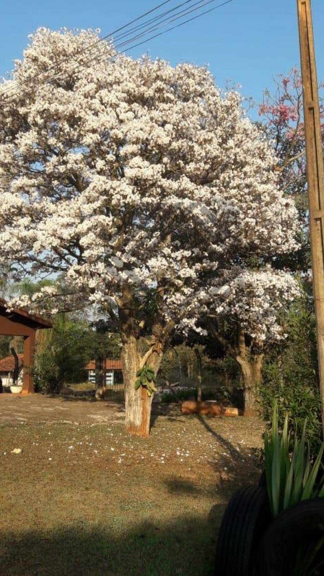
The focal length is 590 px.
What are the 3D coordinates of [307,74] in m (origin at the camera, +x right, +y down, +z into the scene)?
(1.85, -2.72, 7.38)

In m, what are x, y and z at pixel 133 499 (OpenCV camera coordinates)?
(-0.46, 3.35, 9.42)

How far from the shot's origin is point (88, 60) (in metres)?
16.7

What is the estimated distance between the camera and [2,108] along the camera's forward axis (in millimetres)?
16339

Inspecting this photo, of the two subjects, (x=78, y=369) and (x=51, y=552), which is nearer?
(x=51, y=552)

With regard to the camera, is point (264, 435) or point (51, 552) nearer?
point (51, 552)

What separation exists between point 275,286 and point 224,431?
17.6 feet

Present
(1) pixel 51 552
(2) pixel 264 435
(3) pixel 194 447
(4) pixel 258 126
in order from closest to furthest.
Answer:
(1) pixel 51 552 → (2) pixel 264 435 → (3) pixel 194 447 → (4) pixel 258 126

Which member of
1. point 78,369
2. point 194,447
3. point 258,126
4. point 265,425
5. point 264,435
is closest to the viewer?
point 264,435

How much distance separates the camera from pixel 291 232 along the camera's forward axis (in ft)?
54.8

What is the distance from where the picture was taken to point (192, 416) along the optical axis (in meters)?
22.4

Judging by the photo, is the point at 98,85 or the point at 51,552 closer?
the point at 51,552

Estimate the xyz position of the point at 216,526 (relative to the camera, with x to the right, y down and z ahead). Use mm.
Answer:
(732, 3203, 7987)

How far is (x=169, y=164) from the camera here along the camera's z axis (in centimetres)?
1505

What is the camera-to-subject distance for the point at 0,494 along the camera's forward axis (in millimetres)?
9279

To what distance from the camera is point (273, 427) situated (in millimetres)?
6788

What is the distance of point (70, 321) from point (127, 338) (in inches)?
698

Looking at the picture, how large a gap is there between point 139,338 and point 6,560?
1040 cm

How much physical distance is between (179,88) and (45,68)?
150 inches

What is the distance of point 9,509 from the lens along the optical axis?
8.39 metres

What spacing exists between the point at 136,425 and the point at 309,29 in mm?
11377

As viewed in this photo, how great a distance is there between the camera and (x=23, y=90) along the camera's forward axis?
52.9 feet

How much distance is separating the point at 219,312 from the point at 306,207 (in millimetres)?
7145
